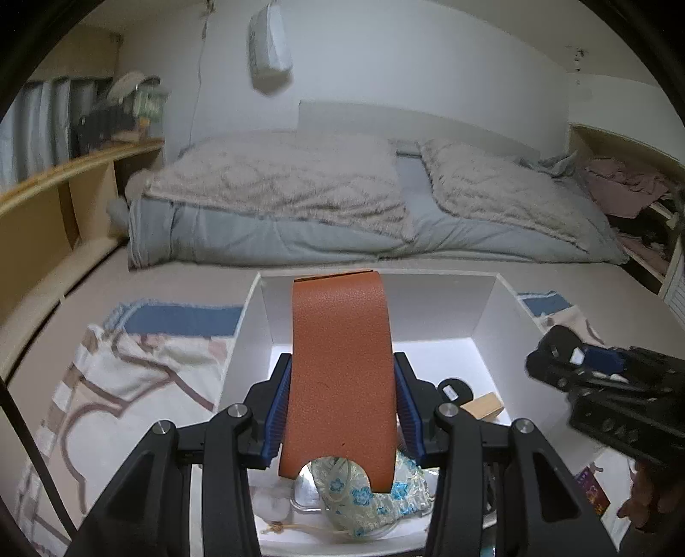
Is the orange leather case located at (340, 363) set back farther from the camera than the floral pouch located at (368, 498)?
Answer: no
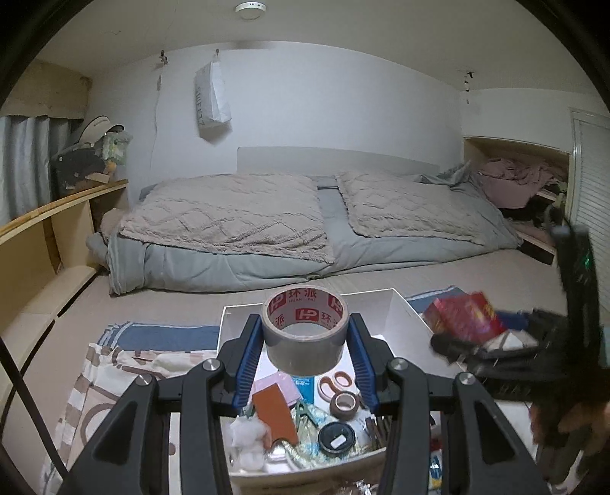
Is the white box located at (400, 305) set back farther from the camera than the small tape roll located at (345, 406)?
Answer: yes
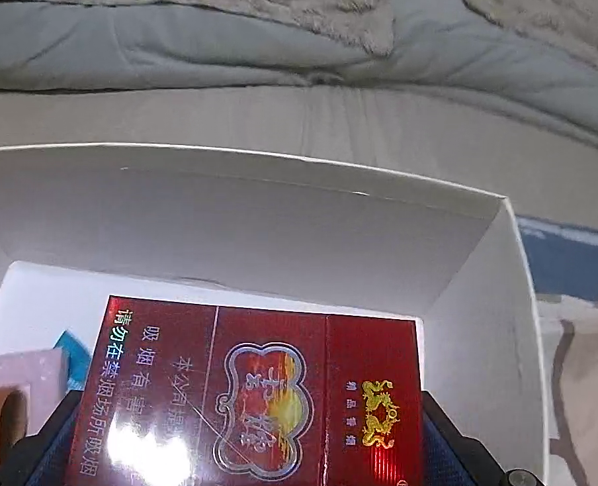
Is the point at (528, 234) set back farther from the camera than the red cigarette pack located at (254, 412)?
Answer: yes
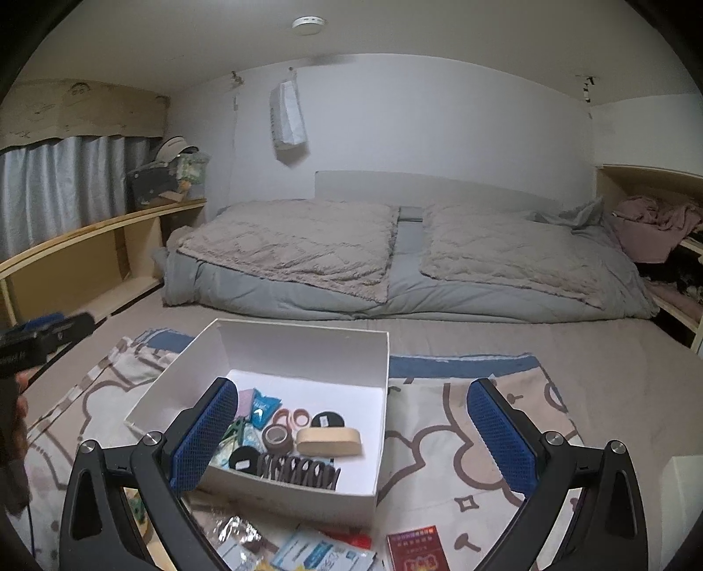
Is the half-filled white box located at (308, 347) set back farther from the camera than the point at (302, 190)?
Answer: no
